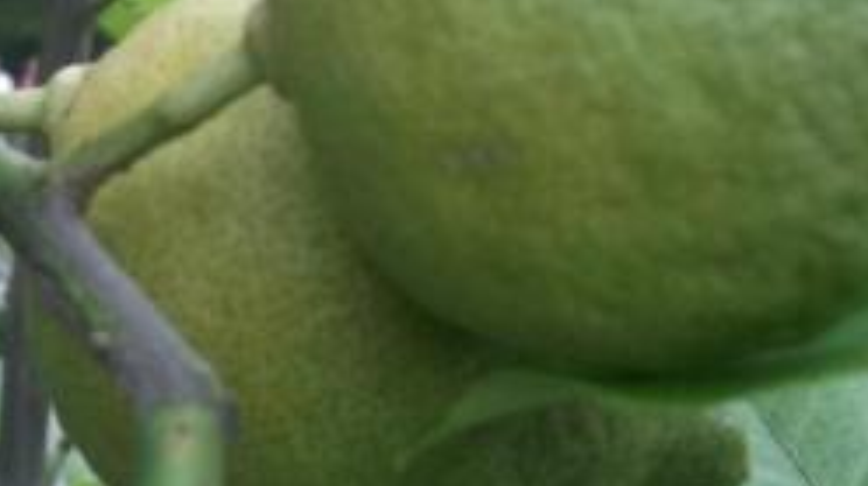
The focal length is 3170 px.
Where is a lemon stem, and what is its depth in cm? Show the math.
Position in the image: (162, 120)
Edge pixels: (57, 180), (257, 57)
Apparent size = sqrt((257 - 57)**2 + (180 - 57)**2) = 235 px
True size ~ 2.5 cm
Depth = focal length * true size / apparent size = 3170 * 2.5 / 235 = 33.7 cm
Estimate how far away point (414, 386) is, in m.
0.352
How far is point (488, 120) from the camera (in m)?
0.314
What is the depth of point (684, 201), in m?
0.312
